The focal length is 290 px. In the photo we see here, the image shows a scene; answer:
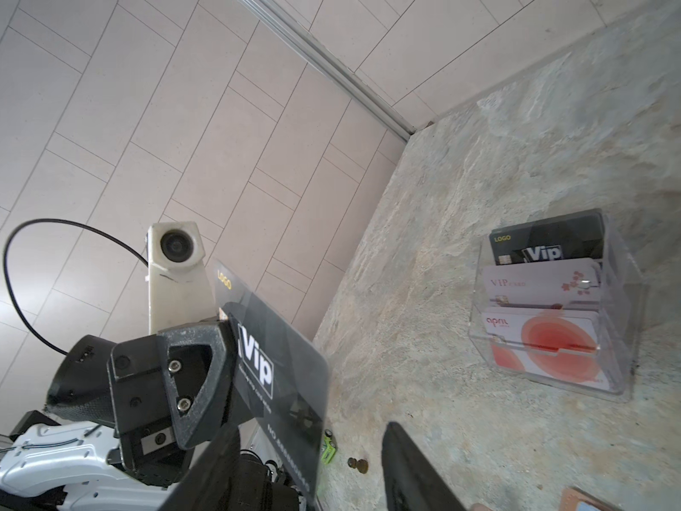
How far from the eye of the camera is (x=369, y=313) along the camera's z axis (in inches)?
21.81

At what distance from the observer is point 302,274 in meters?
0.755

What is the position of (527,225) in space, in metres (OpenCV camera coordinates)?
(0.170, -0.024, 0.289)

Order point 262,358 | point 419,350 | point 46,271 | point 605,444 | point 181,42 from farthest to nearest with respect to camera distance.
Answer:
point 181,42
point 46,271
point 419,350
point 605,444
point 262,358

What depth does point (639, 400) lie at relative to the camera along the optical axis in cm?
23.0

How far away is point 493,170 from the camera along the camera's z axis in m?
0.469

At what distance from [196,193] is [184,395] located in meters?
0.593

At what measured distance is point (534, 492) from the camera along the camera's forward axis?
245mm

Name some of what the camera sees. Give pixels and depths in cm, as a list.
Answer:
- card holder (550, 328): 25.3 cm

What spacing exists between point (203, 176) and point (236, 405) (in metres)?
0.622

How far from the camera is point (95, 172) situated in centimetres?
57.9

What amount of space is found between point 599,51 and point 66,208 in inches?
36.87

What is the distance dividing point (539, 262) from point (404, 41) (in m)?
0.493

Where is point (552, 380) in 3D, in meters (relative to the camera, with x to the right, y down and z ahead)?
(0.186, 0.104, 0.273)

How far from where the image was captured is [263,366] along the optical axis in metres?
0.111

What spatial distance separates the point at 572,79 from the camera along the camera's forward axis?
43.0 cm

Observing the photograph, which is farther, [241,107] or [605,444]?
[241,107]

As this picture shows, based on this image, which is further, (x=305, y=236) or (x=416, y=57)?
(x=305, y=236)
